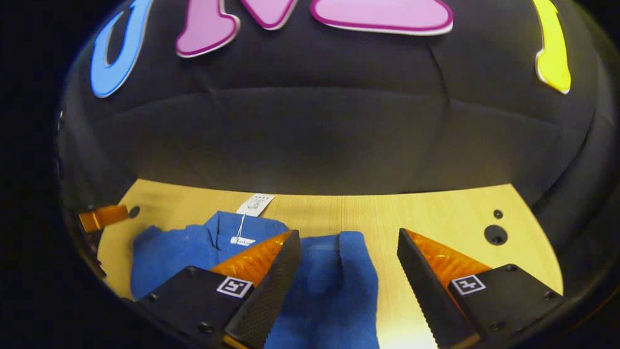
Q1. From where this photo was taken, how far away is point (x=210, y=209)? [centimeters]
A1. 40.9 cm, roughly.

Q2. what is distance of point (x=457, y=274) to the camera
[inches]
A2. Point (x=457, y=274) sits about 2.8 in away.

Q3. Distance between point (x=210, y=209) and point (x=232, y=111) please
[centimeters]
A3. It's about 26.2 cm.

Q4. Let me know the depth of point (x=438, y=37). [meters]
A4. Roughly 0.137 m.

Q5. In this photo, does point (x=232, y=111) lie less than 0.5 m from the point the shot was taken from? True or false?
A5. true

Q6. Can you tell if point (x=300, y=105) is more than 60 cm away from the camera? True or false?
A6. false

